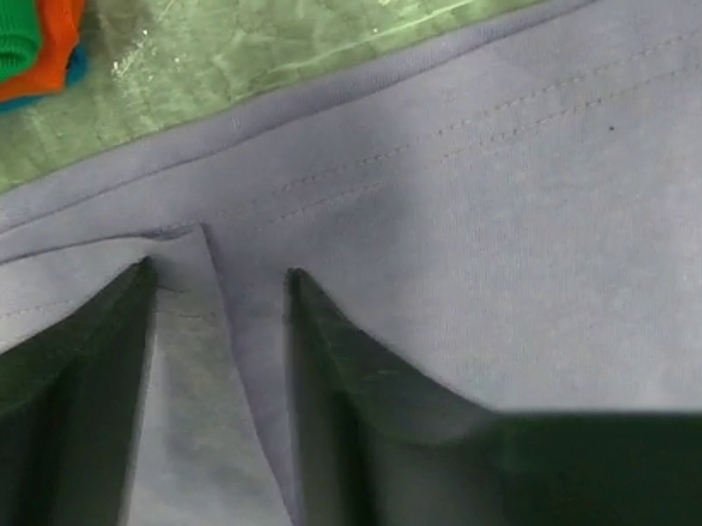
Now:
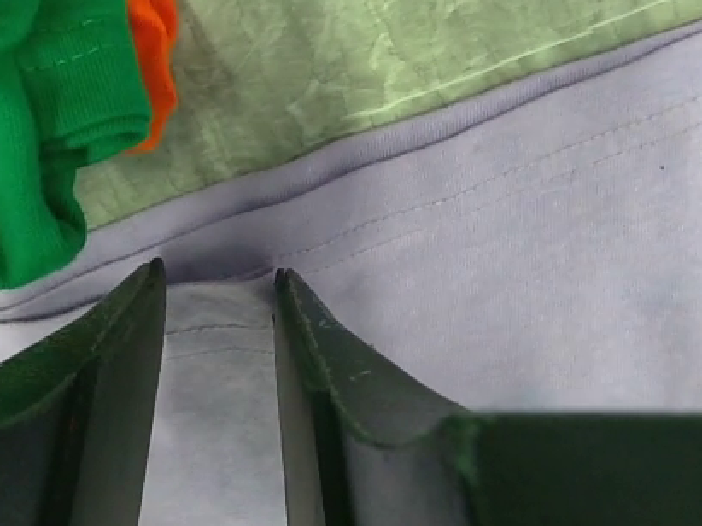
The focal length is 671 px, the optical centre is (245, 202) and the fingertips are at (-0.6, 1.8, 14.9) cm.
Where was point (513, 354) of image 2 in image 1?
[460, 333]
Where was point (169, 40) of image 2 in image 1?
out of view
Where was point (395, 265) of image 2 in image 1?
[329, 229]
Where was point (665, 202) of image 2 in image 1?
[617, 167]
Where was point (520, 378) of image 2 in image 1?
[468, 360]
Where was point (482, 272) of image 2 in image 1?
[422, 239]
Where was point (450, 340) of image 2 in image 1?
[391, 314]
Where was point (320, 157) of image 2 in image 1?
[246, 111]
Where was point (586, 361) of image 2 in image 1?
[539, 343]
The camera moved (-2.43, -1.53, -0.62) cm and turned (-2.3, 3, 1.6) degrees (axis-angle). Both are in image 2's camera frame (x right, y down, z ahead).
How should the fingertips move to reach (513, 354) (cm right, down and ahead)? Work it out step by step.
In image 1: (460, 333)
Lens distortion: small
Without the rotation = (460, 333) rotated by (2.3, -3, -1.6) degrees = (424, 298)
Shift in x = 424 - 513 = -89 px
Pixels from centre = 424 - 245 = 179 px
Depth = (focal length × move right - pixels from centre × move ahead) / shift = (671 × (-2.43) - 179 × (-0.62)) / (-89) = (-1630.53 - (-110.98)) / (-89) = -1519.55 / (-89) = 17.1 cm
Right of the camera = (x - centre x) × depth / focal length = (513 - 245) × 17.1 / 671 = 6.8 cm
Down from the camera = (y - centre y) × depth / focal length = (354 - 202) × 17.1 / 671 = 3.9 cm
From the fingertips = (right, down, depth) - fingertips = (6.8, 3.9, 17.1) - (-0.6, 1.8, 14.9) = (7.4, 2.1, 2.2) cm
Between the fingers? no
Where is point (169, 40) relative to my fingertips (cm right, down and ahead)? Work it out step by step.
In image 1: out of view, so can't triangulate
Depth by eye ≈ 13.4 cm
Right of the camera = (x - centre x) × depth / focal length = (169 - 245) × 13.4 / 671 = -1.5 cm
Down from the camera = (y - centre y) × depth / focal length = (40 - 202) × 13.4 / 671 = -3.2 cm
From the fingertips = (right, down, depth) - fingertips = (-1.5, -3.2, 13.4) - (-0.6, 1.8, 14.9) = (-0.9, -5.0, -1.5) cm
Between the fingers? no
